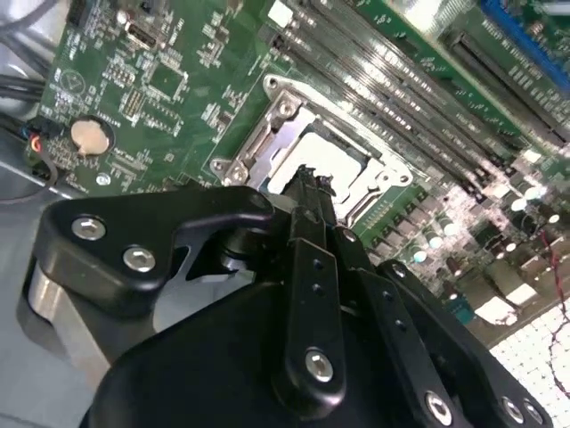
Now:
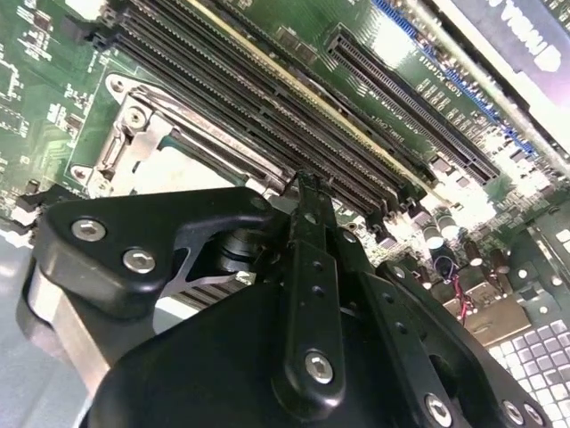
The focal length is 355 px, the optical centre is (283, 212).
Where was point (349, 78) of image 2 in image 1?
[459, 69]
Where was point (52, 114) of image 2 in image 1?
[207, 113]
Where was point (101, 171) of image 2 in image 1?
[243, 161]
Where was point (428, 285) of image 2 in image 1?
[513, 246]
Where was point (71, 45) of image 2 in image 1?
[239, 53]
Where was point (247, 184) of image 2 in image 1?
[368, 163]
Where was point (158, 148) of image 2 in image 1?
[300, 135]
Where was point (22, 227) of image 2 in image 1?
hidden
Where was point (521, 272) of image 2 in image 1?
out of view
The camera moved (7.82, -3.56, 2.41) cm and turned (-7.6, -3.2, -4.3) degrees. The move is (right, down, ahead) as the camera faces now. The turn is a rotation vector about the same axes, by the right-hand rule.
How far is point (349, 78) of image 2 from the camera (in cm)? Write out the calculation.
Same point in image 1: (459, 69)
Lens distortion: small
Corrected for the turn = (459, 69) rotated by (7.6, 3.2, 4.3) degrees = (510, 21)
Disparity in x = 510 - 349 = 161 px
Pixels from centre = 510 - 283 = 227 px
Depth = (focal length × move right - pixels from centre × move ahead) / disparity = (355 × 7.82 - 227 × 2.41) / 161 = (2776.1 - 547.07) / 161 = 2229.03 / 161 = 13.8 cm
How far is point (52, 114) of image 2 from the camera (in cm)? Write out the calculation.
Same point in image 1: (207, 113)
Lens distortion: small
Corrected for the turn = (207, 113) rotated by (7.6, 3.2, 4.3) degrees = (234, 56)
Disparity in x = 234 - 52 = 182 px
Pixels from centre = 234 - 283 = -49 px
Depth = (focal length × move right - pixels from centre × move ahead) / disparity = (355 × 7.82 - (-49) × 2.41) / 182 = (2776.1 - (-118.09)) / 182 = 2894.19 / 182 = 15.9 cm
